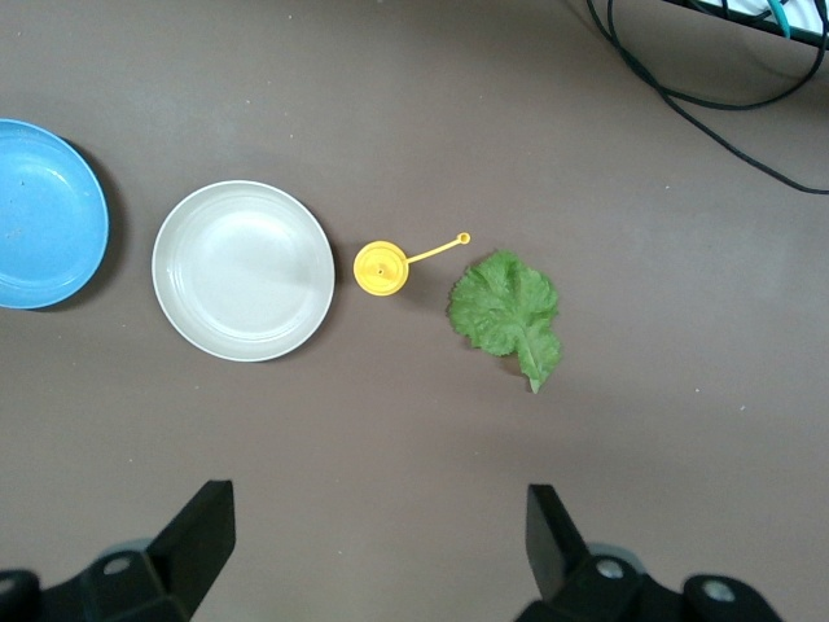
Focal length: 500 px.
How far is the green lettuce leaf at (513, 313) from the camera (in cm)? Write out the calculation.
Physical size: about 14.3 cm
Edge pixels: (464, 276), (560, 349)
Size in the image = sqrt((560 - 464)^2 + (349 - 276)^2) = 121 px
Depth = focal length * physical size / size in the image = 500 * 14.3 / 121 = 59.1 cm
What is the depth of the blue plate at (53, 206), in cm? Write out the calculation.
Physical size: about 17.8 cm
Edge pixels: (54, 135), (54, 302)
Size in the image = 302 - 135 = 167 px
Depth = focal length * physical size / size in the image = 500 * 17.8 / 167 = 53.3 cm
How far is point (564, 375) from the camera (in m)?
0.607
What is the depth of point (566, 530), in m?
0.120
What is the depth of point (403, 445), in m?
0.611
